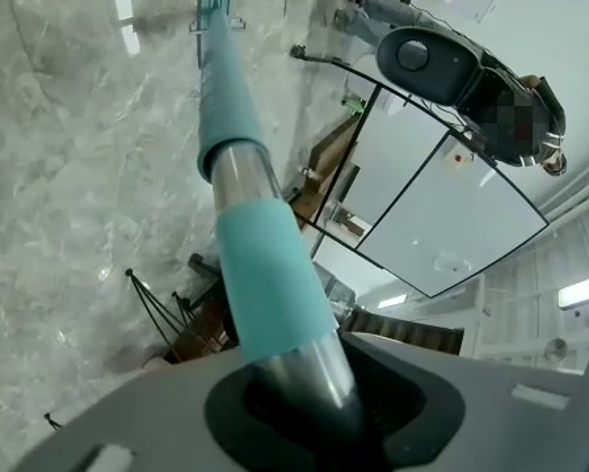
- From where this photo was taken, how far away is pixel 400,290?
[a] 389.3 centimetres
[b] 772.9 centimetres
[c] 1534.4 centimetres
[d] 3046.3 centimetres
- [a]
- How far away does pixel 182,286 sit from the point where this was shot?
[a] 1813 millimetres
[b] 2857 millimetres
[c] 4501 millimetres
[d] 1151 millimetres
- [d]
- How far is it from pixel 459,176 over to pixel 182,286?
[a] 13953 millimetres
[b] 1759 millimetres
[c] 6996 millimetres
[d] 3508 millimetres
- [b]
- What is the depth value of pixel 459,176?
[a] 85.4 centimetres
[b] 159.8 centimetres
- [a]
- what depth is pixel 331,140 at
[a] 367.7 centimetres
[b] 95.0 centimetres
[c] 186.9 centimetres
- [c]
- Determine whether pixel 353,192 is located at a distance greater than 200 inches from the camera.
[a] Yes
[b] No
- [b]
